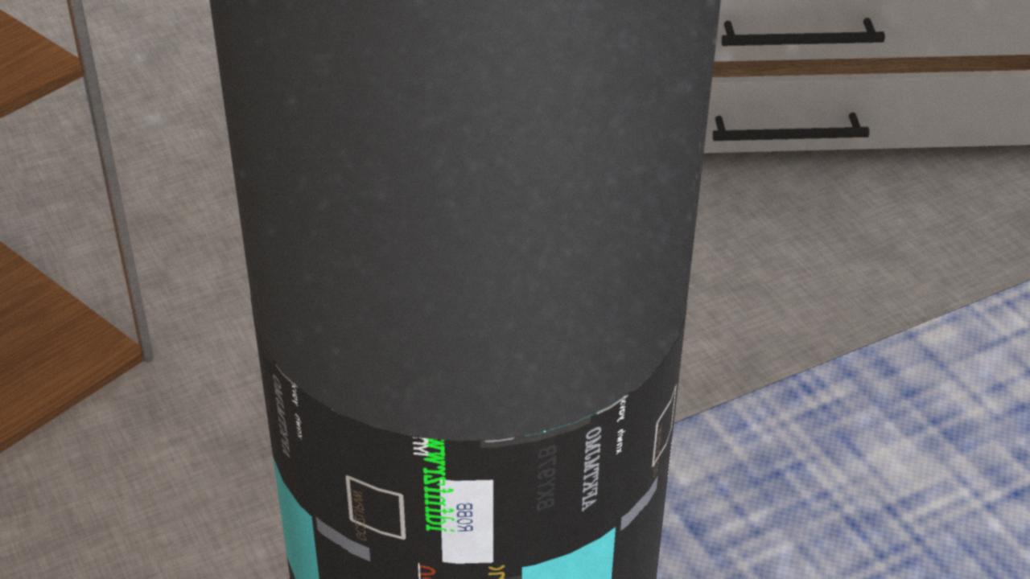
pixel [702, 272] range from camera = 1.543 metres.
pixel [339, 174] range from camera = 0.248 metres.
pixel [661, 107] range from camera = 0.251 metres.
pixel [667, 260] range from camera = 0.280 metres.
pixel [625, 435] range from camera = 0.300 metres.
